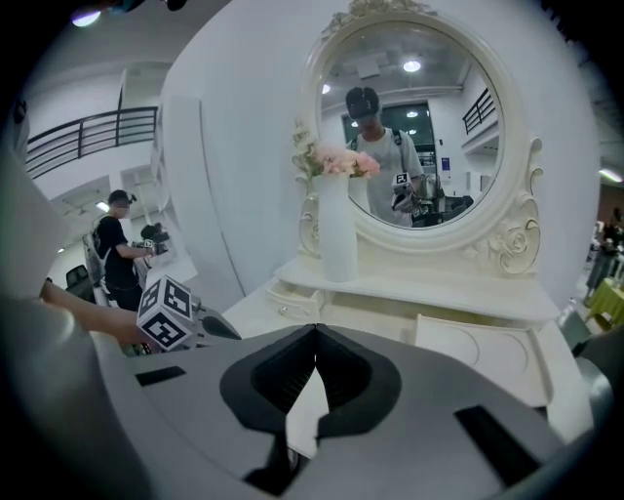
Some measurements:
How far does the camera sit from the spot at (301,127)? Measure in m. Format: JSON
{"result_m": 0.218}
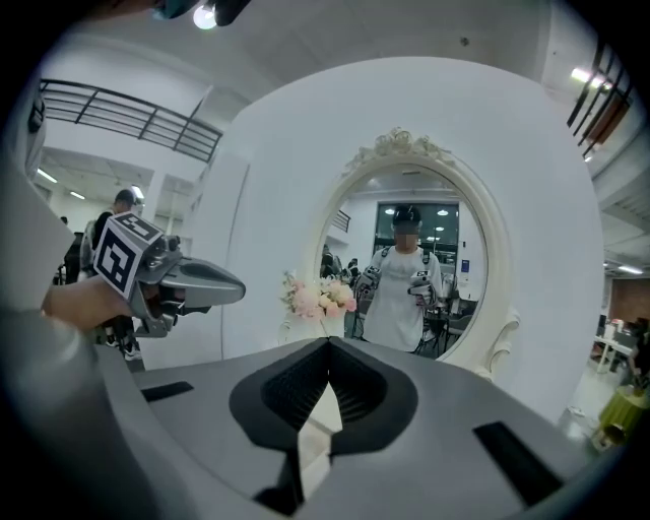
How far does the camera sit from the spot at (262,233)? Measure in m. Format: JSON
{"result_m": 0.702}
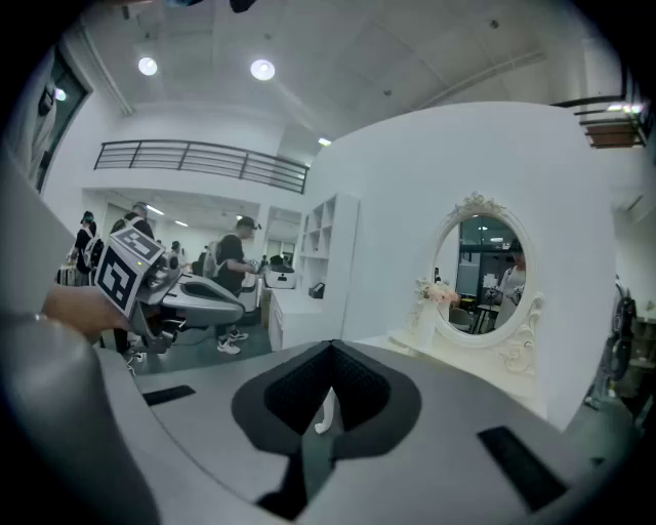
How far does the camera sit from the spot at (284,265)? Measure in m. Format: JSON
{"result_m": 2.839}
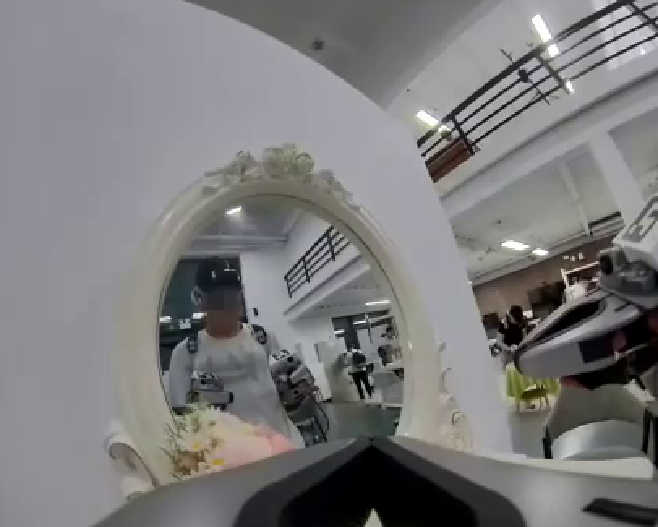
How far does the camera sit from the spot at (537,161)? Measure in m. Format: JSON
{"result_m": 1.703}
